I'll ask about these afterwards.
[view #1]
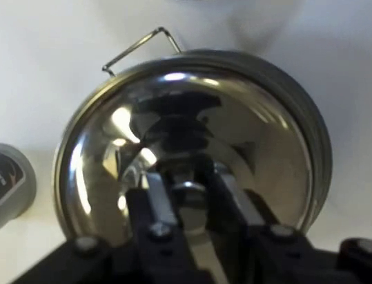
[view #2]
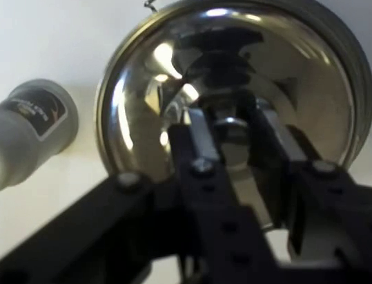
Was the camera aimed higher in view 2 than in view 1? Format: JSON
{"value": "no"}
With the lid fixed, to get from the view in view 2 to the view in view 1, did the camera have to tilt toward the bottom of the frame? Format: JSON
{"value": "no"}
